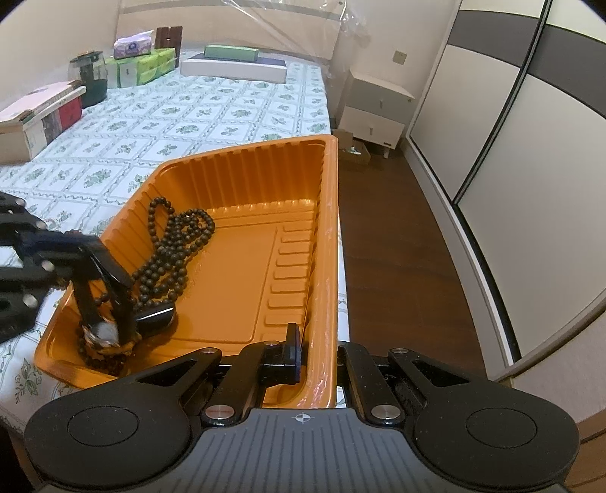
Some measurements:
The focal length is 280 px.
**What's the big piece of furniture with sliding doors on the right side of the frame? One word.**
Wardrobe

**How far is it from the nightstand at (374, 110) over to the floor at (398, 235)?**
842 millimetres

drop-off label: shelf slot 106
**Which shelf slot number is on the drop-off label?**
The drop-off label says shelf slot 106.

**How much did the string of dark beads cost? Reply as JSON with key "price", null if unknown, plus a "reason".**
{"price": null, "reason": "can't tell the price from a photo"}

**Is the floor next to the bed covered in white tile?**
No, the floor there is dark brown, not white tile.

